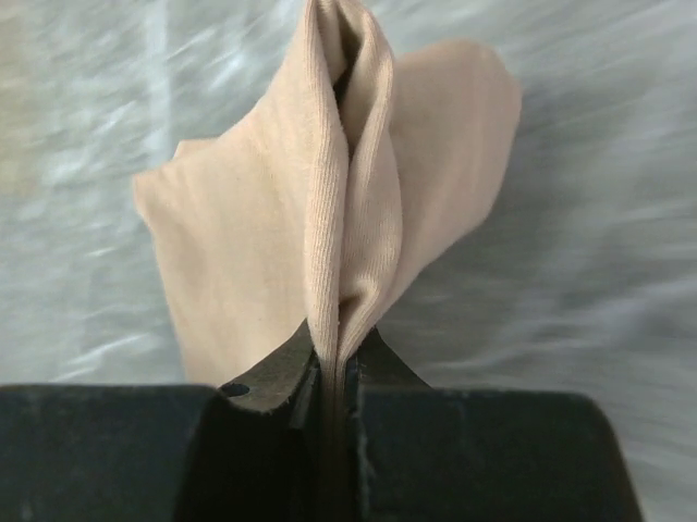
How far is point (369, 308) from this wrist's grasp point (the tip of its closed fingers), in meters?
0.048

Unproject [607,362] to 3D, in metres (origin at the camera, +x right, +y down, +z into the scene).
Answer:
(0.103, 0.043, 0.174)

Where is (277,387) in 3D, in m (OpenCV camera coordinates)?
(-0.014, 0.023, 0.077)

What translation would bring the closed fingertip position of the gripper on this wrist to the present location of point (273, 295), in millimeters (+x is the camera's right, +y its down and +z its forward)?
(-36, 0, 63)

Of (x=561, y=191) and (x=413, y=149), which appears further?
(x=561, y=191)

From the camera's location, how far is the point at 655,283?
16.1cm

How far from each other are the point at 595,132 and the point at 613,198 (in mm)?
26

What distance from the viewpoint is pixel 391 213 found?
0.339 feet

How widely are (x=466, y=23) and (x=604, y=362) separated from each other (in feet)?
0.493

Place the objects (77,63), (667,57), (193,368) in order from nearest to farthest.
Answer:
(667,57) → (193,368) → (77,63)

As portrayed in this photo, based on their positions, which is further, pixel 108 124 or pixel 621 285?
pixel 108 124

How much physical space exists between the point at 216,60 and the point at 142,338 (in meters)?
0.201

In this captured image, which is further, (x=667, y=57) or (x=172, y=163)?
(x=172, y=163)

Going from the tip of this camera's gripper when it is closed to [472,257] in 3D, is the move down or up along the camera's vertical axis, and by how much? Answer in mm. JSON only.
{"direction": "up", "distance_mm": 19}

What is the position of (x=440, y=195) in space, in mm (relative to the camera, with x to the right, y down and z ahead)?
(23, -17, 117)

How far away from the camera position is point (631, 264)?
164 millimetres

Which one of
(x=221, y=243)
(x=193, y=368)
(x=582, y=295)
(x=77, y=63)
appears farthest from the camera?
(x=77, y=63)

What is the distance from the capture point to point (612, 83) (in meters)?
0.155

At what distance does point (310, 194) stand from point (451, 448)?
0.075 meters

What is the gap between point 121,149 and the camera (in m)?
0.282

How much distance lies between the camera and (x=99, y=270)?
31.9 centimetres

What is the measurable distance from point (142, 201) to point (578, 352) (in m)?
0.247

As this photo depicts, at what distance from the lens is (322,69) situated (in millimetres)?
99

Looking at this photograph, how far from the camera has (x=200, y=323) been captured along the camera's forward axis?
0.822ft

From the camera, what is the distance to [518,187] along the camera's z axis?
0.177 metres

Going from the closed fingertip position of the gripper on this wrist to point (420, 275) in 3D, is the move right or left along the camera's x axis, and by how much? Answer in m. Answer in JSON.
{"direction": "right", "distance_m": 0.036}

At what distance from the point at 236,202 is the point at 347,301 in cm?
13.0
